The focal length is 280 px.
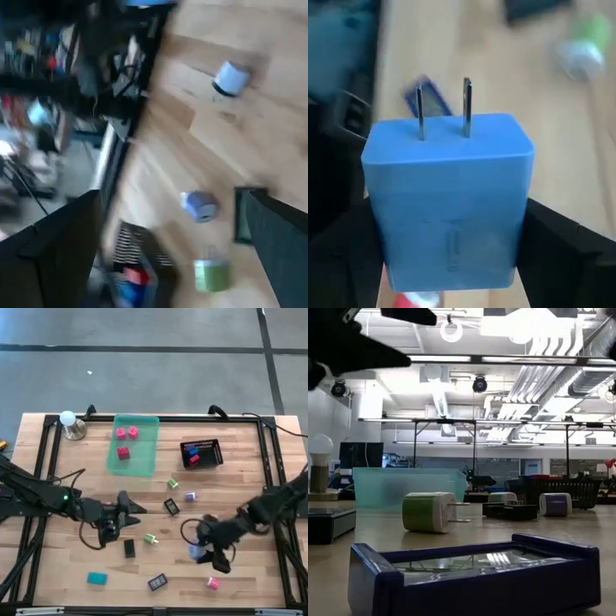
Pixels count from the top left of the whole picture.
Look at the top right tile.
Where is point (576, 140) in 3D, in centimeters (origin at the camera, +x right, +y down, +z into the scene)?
(9.2, -1.1, 24.2)

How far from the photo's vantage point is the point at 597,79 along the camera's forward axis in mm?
251

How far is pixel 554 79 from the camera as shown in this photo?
263 millimetres

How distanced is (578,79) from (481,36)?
0.112 metres

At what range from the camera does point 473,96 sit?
0.285 m

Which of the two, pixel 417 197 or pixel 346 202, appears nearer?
pixel 417 197

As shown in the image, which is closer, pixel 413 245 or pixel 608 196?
pixel 413 245

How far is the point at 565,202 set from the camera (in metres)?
0.230

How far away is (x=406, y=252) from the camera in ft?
0.288

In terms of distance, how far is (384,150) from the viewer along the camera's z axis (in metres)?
0.076

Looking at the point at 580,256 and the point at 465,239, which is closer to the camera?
the point at 580,256

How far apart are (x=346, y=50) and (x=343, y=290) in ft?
1.301

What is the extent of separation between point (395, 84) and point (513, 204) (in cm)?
27.8

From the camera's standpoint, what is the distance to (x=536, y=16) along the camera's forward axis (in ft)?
0.938

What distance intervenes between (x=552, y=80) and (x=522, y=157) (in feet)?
0.687

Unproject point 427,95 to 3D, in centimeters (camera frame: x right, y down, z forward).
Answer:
(-3.7, -6.2, 29.0)

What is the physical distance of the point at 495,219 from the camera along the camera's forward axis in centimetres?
8.5
